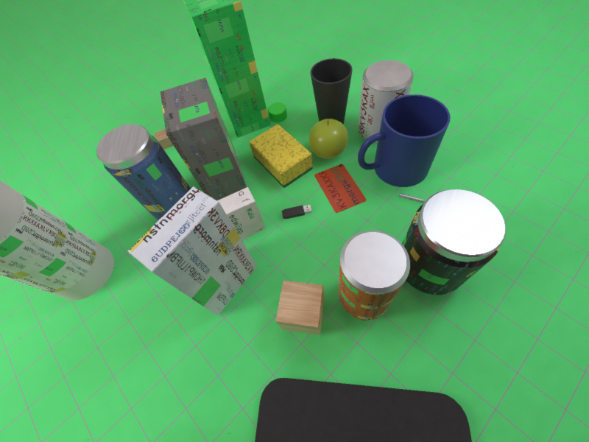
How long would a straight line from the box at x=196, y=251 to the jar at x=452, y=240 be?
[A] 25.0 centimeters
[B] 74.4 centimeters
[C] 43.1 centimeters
A
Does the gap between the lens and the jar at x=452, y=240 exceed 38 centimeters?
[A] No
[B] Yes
A
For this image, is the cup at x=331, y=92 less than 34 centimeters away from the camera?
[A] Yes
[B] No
B
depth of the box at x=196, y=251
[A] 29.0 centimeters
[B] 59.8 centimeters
A
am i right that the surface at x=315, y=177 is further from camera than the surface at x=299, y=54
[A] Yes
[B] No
B
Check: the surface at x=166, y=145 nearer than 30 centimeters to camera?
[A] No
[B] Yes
A
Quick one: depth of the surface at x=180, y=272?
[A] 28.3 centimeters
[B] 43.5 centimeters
A
